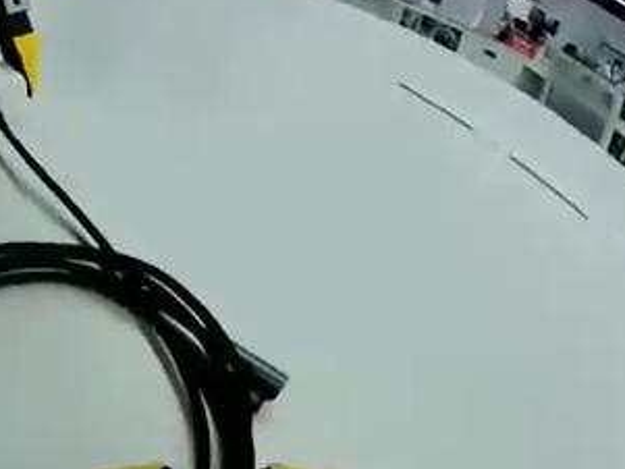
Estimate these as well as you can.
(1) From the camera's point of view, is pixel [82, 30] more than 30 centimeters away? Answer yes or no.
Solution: Yes.
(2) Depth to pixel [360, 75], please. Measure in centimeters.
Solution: I'd say 54.4 centimeters.
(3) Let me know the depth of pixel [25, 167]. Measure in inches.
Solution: Close to 8.6 inches.
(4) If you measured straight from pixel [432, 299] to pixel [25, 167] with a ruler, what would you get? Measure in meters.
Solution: 0.246 meters or so.
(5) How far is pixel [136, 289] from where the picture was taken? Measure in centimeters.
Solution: Estimated at 16.4 centimeters.
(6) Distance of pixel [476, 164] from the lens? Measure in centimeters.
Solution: That's 41.9 centimeters.
